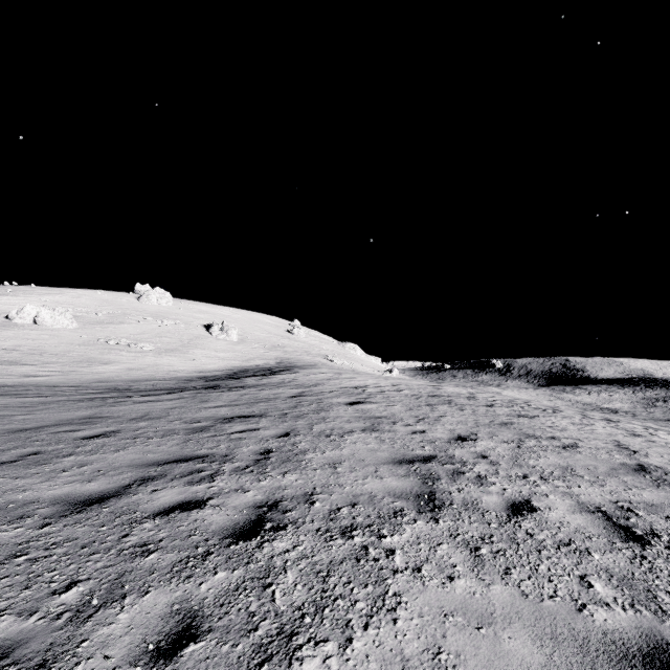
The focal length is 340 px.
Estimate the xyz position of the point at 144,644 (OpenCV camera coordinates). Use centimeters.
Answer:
(-116, 188, 204)

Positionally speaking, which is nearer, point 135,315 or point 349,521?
point 349,521

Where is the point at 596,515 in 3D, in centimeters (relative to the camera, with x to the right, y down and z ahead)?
(321, 222, 412)

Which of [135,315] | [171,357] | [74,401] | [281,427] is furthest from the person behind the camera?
[135,315]

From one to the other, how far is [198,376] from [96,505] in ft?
97.3

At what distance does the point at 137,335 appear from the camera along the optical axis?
49.0 meters

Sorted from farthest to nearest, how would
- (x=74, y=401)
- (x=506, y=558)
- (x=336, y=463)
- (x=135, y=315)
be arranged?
(x=135, y=315) > (x=74, y=401) > (x=336, y=463) > (x=506, y=558)

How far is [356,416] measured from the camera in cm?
1013

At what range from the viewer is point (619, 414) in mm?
43438

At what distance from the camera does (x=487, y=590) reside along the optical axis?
2.61 metres

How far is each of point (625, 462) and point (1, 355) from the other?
4270 cm

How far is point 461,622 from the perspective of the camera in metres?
2.28

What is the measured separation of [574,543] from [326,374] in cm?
2470

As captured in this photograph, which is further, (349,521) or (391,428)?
(391,428)

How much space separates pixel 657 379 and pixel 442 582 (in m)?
97.7

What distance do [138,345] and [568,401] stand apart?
6522 cm

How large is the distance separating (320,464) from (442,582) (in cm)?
307

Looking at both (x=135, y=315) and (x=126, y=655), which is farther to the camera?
(x=135, y=315)

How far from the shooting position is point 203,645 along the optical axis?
2.04m

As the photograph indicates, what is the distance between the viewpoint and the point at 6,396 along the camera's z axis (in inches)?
550

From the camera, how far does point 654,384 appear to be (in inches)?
2650

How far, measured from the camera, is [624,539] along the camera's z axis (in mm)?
3562

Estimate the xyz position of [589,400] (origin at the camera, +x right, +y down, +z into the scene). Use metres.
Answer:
(42.99, 11.04, 56.50)
